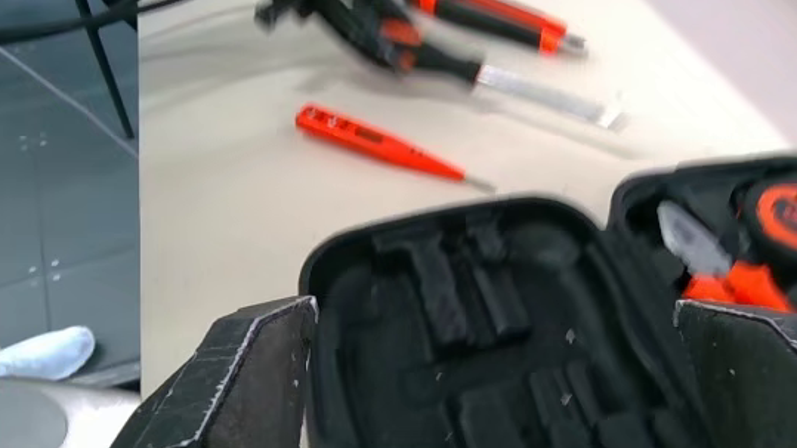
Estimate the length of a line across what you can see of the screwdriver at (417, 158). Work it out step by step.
True size ~ 12.4 cm
Edges: (297, 114), (494, 187)
Size in pixels = sqrt((494 - 297)**2 + (187 - 114)**2) = 210 px
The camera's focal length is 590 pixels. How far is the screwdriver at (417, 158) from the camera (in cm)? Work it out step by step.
Depth = focal length * true size / size in pixels = 590 * 12.4 / 210 = 34.8 cm
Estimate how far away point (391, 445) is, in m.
0.229
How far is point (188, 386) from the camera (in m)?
0.064
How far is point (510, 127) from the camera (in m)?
0.362
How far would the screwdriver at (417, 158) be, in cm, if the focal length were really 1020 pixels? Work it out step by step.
Depth = focal length * true size / size in pixels = 1020 * 12.4 / 210 = 60.2 cm
